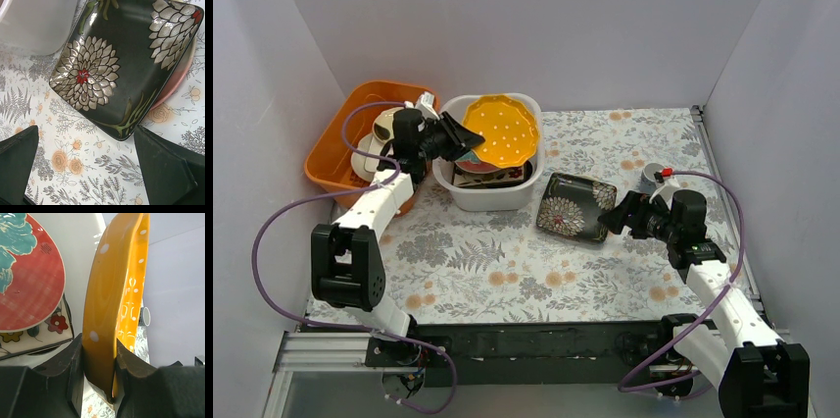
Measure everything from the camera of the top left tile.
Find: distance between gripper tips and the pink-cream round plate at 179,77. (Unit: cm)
14.9cm
